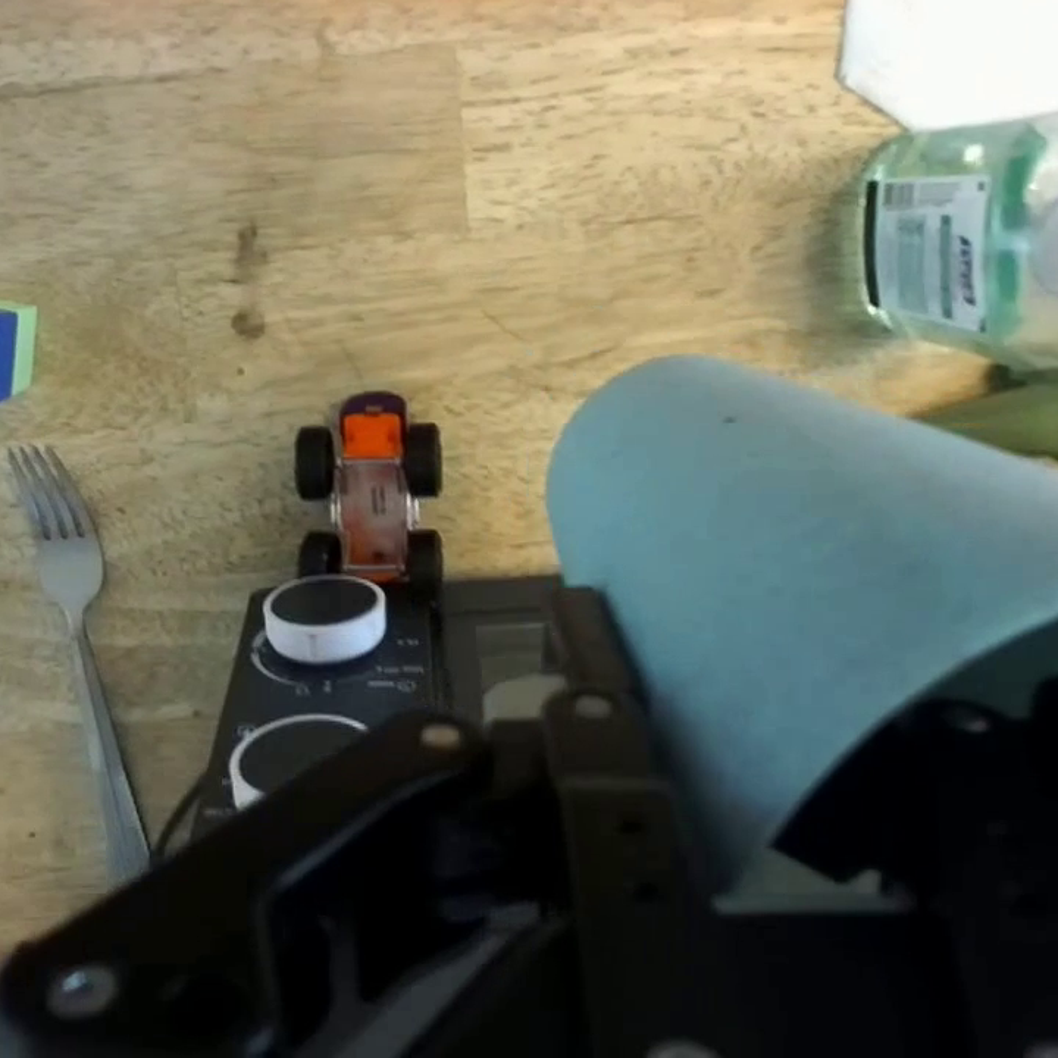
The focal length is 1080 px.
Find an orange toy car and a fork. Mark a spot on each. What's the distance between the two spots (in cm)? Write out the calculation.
Orange toy car: pixel (369, 468), depth ≈ 39.1 cm
Fork: pixel (41, 479), depth ≈ 42.2 cm
Difference in the image plane ≈ 13.0 cm
Depth difference = 42.2 − 39.1 = 3.1 cm
Total distance = √(difference in the image plane² + depth difference²) = √(13.0² + 3.1²) = 13.4 cm
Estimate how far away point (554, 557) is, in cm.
43.6
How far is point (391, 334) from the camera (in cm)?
41.2
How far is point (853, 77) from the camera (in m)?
0.392
